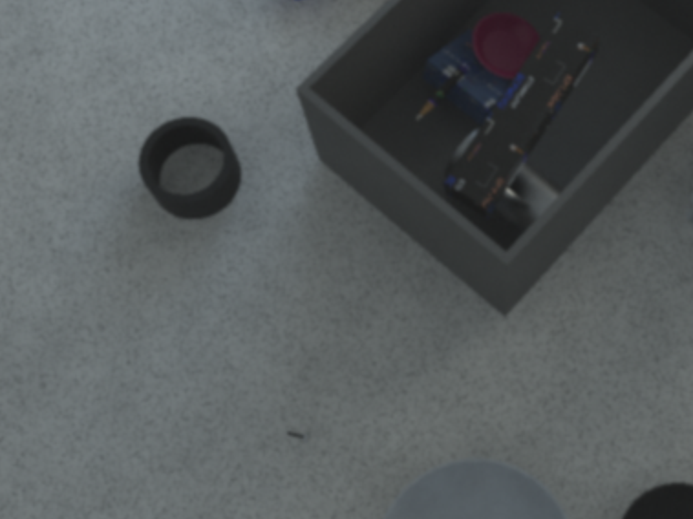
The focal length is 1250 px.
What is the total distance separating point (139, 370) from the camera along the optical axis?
128.2 cm

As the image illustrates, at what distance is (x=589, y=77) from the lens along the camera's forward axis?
1.328 m

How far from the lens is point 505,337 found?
125.1 centimetres

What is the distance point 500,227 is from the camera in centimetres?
128.5

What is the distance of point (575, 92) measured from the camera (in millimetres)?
1325

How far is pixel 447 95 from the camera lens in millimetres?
1310

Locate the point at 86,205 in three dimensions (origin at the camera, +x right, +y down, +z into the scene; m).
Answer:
(-0.266, -0.056, 1.345)

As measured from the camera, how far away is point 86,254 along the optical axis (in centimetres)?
132.7

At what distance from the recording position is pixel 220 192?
1293mm

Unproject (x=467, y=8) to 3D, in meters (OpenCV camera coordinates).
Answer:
(0.128, -0.270, 1.336)

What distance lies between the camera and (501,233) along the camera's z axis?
4.210 feet
